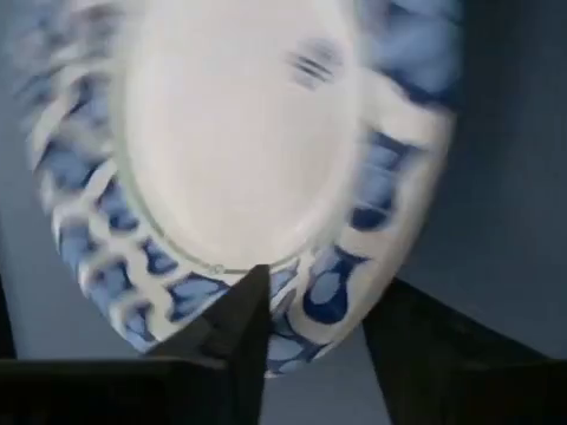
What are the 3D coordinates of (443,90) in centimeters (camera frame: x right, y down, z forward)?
(2.9, -2.2, 6.9)

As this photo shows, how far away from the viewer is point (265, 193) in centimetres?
13.0

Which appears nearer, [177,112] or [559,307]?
[559,307]

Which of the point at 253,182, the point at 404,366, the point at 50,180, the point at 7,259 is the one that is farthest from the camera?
the point at 7,259

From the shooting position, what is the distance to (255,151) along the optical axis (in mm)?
133

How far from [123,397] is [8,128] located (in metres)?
0.336

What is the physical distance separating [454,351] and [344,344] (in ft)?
0.237

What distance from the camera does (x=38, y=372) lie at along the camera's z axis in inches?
1.34

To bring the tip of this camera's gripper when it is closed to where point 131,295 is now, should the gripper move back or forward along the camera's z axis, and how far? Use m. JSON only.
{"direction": "forward", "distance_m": 0.031}

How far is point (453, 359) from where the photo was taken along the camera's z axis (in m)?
0.059

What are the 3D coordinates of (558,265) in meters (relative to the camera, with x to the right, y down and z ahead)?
(0.065, 0.013, 0.091)

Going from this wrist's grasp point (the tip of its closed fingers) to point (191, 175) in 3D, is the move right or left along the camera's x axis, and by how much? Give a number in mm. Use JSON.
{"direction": "left", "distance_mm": 45}

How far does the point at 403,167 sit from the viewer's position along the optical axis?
0.074m

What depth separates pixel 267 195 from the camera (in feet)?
0.426

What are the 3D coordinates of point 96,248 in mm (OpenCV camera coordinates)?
(-75, 14, 152)

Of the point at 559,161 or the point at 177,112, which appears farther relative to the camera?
the point at 177,112

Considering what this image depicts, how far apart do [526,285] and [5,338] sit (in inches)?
14.57

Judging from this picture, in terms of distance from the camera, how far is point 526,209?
0.308ft

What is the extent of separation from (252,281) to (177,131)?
0.282 ft

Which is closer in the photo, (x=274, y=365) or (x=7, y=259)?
(x=274, y=365)

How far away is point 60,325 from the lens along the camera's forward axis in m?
0.256

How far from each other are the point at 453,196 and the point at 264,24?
82 mm

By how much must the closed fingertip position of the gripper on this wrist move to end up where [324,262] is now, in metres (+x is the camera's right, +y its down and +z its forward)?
(0.000, -0.009, -0.024)

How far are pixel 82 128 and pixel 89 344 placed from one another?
0.141 m

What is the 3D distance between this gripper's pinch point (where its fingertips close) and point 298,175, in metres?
0.035

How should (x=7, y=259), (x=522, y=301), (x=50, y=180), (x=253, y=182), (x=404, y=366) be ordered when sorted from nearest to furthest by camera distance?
(x=404, y=366), (x=522, y=301), (x=253, y=182), (x=50, y=180), (x=7, y=259)

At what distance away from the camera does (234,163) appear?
138mm
